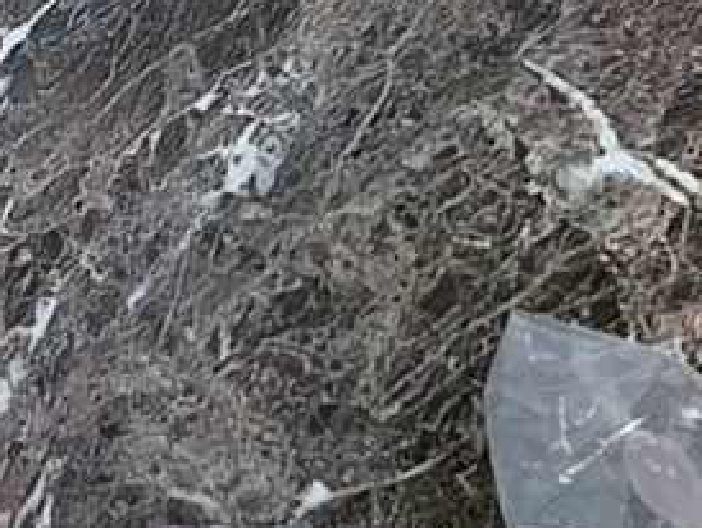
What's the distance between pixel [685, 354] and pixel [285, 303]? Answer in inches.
~4.5 inches
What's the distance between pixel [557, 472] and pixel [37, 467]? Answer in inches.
~6.6 inches
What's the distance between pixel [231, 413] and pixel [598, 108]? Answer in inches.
~5.4 inches
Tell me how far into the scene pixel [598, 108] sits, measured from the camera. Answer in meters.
Pixel [598, 108] sits about 0.241 meters away.
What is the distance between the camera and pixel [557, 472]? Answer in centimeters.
Somewhere near 20.4 centimeters.
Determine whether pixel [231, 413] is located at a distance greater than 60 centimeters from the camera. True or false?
False
